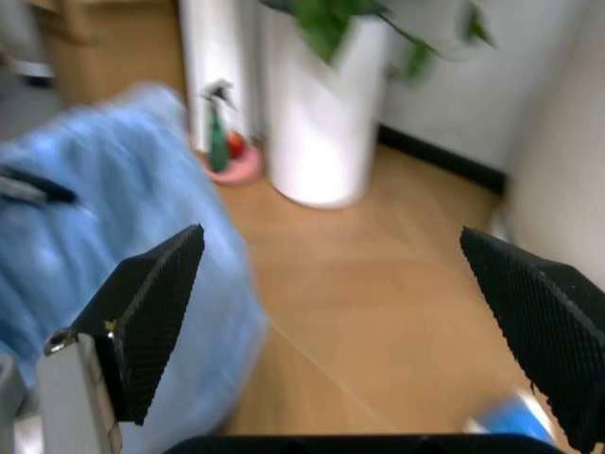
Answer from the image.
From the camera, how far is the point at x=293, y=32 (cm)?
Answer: Estimated at 77.8 centimetres.
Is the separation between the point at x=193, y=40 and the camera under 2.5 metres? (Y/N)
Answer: Y
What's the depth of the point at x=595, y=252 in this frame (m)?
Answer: I'd say 0.529 metres.
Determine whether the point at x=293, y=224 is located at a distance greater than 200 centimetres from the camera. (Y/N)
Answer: N
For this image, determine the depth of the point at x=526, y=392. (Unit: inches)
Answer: 24.2 inches, roughly.
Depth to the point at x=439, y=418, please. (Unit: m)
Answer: About 0.577 metres from the camera.
